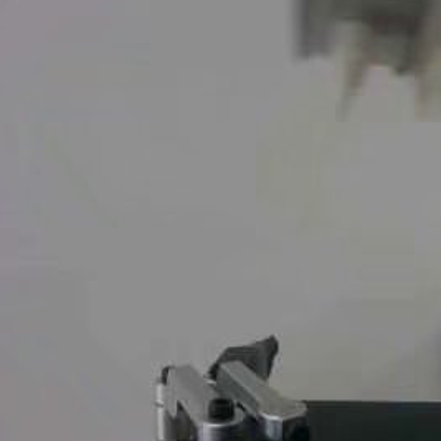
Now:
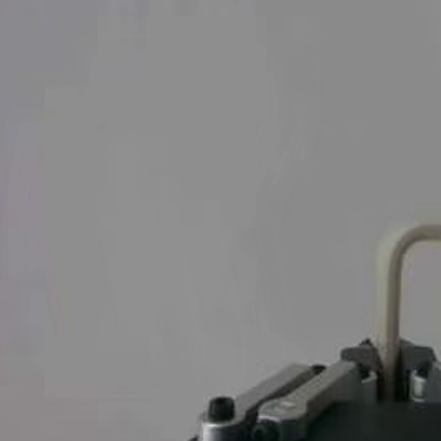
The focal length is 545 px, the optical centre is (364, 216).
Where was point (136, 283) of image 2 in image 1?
[17, 103]
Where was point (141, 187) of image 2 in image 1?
[25, 23]
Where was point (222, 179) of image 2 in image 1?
[93, 24]
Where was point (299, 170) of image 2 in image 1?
[156, 21]
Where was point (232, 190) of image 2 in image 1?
[101, 34]
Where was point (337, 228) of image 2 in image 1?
[185, 68]
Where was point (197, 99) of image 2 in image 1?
out of view
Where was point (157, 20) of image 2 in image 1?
out of view
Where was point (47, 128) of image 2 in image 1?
out of view
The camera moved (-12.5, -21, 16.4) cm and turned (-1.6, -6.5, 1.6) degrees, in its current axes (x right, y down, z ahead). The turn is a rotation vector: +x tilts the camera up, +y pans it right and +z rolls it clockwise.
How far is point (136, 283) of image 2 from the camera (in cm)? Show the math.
Same point in image 1: (17, 103)
Lens distortion: small
Corrected for the turn = (17, 103) rotated by (1.6, 6.5, -1.6) degrees = (94, 103)
Disparity in y = 103 - 283 = -180 px
Pixels from centre = 103 - 216 = -113 px
Depth = (focal length × move down - pixels from centre × move ahead) / disparity = (545 × (-21) - (-113) × 16.4) / (-180) = (-11445 - (-1853.2)) / (-180) = -9591.8 / (-180) = 53.3 cm
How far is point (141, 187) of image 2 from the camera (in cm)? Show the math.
Same point in image 1: (25, 23)
Lens distortion: too large to triangulate
Depth ≈ 51.4 cm
